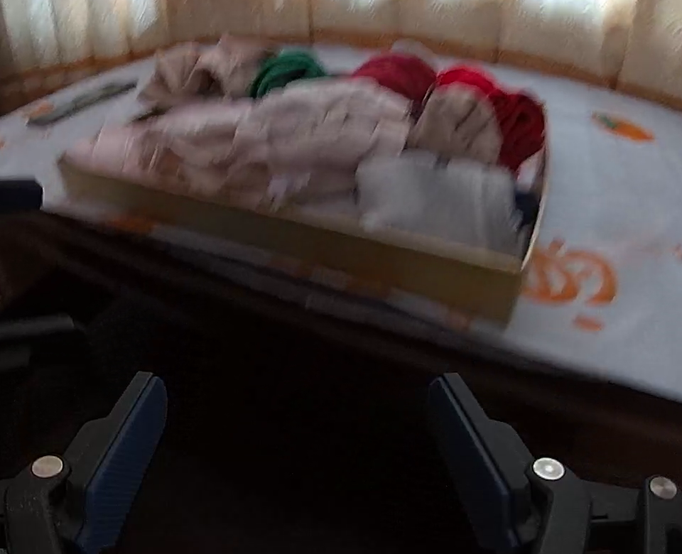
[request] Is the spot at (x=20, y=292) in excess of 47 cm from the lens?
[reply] No
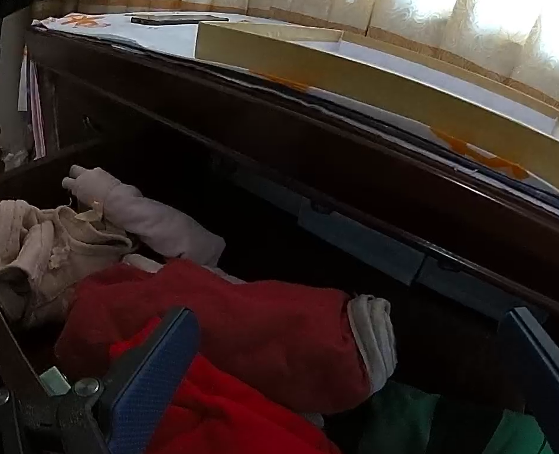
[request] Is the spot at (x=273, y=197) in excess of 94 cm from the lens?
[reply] No
